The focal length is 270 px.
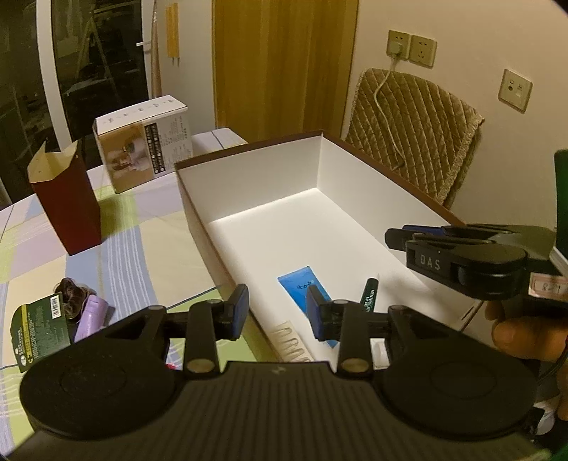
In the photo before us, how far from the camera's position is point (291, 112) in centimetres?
80.3

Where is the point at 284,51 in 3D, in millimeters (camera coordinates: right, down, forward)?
(16, -504, 645)

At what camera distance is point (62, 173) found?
0.266m

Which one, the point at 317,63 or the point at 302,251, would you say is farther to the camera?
the point at 317,63

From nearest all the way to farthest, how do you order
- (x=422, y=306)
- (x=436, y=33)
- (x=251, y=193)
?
(x=422, y=306) → (x=251, y=193) → (x=436, y=33)

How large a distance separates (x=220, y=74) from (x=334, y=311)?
0.675 m

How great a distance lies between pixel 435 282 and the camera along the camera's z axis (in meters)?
0.312

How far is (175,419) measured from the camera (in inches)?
1.59

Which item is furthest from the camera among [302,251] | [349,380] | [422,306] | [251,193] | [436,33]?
[436,33]

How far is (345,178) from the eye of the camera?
412 millimetres

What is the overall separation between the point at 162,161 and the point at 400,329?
1.727 ft

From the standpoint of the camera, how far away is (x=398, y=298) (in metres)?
0.322

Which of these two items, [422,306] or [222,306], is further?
[422,306]

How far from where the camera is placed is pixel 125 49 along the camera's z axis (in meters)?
1.163

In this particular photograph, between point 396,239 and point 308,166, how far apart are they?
0.269 m

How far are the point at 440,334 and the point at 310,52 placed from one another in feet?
2.780

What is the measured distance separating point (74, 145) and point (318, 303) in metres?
0.441

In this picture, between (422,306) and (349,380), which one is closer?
(349,380)

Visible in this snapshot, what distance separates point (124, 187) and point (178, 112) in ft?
0.595

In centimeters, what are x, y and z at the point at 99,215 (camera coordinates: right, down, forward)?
(-32.9, -2.0, 40.5)

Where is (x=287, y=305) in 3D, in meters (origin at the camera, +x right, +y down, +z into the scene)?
(0.011, 0.097, 0.314)

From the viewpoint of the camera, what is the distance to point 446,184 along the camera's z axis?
23.96 inches

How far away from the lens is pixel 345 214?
0.441m
